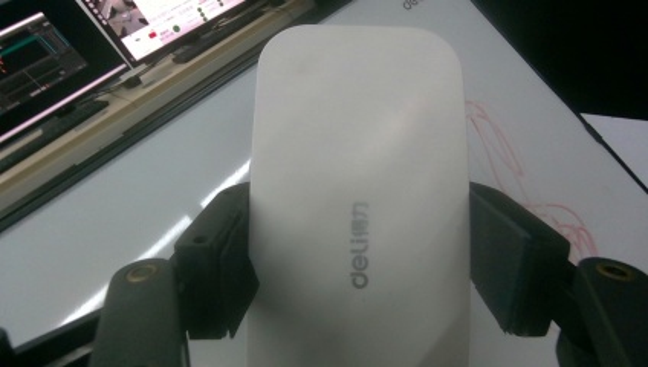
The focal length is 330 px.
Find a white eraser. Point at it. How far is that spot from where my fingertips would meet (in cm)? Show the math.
Where the fingertips would meet: pixel (352, 205), depth ≈ 11.4 cm
White eraser: pixel (358, 194), depth ≈ 8.9 cm
Ahead = object depth - fingertip depth = 8.9 - 11.4 = -2.5 cm
Right of the fingertips ≈ 0.0 cm
Down from the fingertips ≈ -0.4 cm
Distance = sqrt(ahead^2 + right^2 + down^2) = sqrt((-2.5)^2 + 0.0^2 + (-0.4)^2) = 2.5 cm
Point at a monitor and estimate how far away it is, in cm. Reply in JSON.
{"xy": [60, 58], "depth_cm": 132.5}
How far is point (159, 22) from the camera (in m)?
1.44
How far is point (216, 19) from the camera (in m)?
1.57
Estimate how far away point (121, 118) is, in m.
1.19
